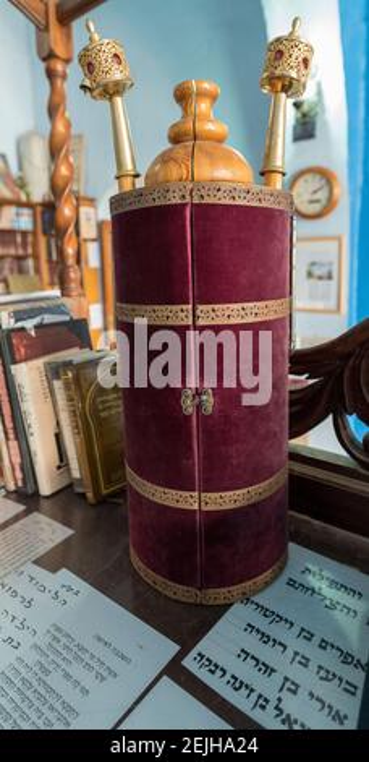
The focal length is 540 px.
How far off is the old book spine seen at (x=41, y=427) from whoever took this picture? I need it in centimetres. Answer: 101.4 centimetres.
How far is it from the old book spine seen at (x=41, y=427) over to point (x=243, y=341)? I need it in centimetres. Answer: 50.1 centimetres.
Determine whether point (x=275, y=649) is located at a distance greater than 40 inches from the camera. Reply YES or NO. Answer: NO.
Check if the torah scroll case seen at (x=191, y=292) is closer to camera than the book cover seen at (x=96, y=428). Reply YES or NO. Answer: YES.
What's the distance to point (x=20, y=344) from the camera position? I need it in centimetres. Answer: 100.2 centimetres.
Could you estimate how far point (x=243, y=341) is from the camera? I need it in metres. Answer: 0.673 metres.
